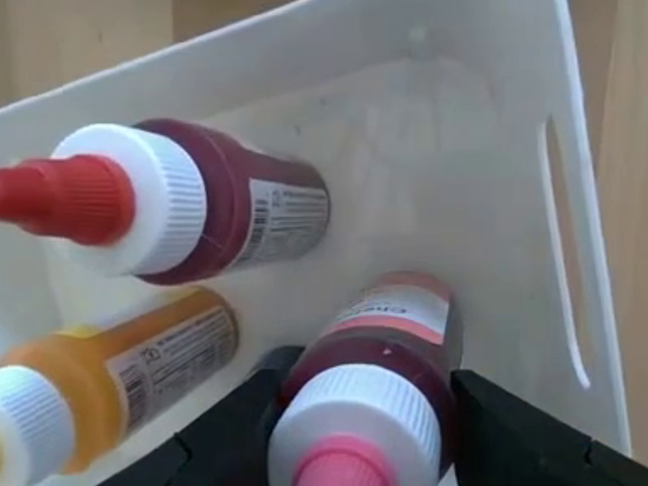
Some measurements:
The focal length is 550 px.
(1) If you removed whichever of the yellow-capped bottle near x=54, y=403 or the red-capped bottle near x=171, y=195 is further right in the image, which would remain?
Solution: the yellow-capped bottle
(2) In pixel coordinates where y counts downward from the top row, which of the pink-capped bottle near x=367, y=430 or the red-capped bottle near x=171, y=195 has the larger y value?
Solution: the pink-capped bottle
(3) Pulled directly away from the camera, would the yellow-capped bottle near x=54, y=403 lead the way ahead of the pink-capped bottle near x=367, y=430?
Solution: yes
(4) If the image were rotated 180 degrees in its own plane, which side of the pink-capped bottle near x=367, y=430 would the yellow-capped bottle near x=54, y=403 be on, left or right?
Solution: right
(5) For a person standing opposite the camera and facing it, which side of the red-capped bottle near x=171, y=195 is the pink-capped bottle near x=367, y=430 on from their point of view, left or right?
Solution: left
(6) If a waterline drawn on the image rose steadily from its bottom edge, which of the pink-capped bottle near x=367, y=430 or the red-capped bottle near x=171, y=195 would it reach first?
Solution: the pink-capped bottle
